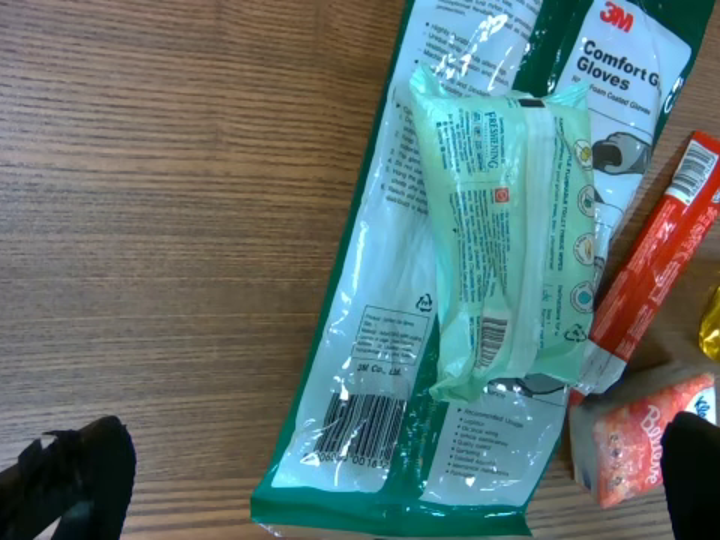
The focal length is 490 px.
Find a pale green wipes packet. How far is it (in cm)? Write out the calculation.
Location: (506, 147)
Edge pixels: (499, 98), (516, 376)
Span in the image = sqrt((516 - 499)^2 + (376 - 98)^2) = 279 px
True span ≈ 11.2 cm
Depth = focal length * true span / span in the image = 490 * 11.2 / 279 = 19.7 cm
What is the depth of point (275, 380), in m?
0.210
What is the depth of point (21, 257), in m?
0.175
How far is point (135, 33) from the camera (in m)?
0.174
